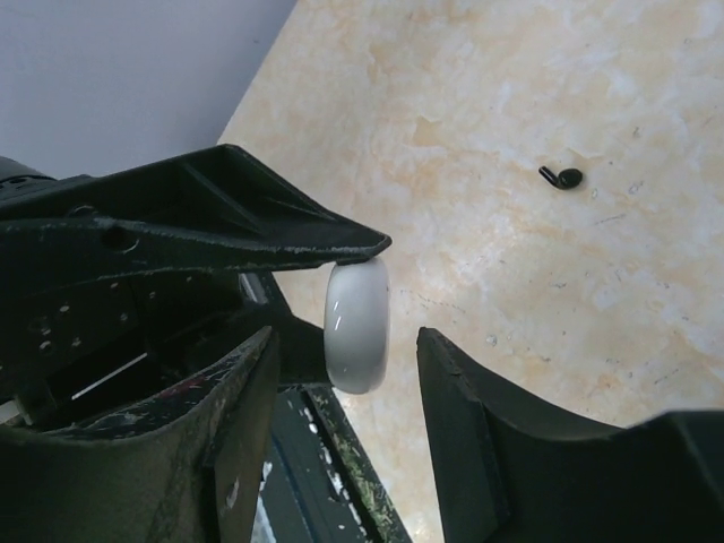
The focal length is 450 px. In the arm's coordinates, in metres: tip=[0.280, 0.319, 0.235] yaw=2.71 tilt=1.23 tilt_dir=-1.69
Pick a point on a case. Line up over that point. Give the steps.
Case: at (359, 327)
Where the gripper would land: (350, 335)
Error right in the picture ≈ 0.011 m
Error up in the picture ≈ 0.001 m
Picture right, in the arm's axes = (cos(yaw), sin(yaw)) = (cos(2.71), sin(2.71)) = (-0.908, 0.418)
Picture up, in the arm's axes = (-sin(yaw), cos(yaw)) = (-0.418, -0.908)
Move = error right · picture right + error up · picture up = 0.011 · (-0.908, 0.418) + 0.001 · (-0.418, -0.908) = (-0.010, 0.004) m
Goal = tip + move = (0.280, 0.319) + (-0.010, 0.004) = (0.270, 0.323) m
Length of the move = √((-0.010)² + 0.004²) = 0.011 m
Lined up to begin with (within 0.02 m)? 0.011 < 0.02, so yes
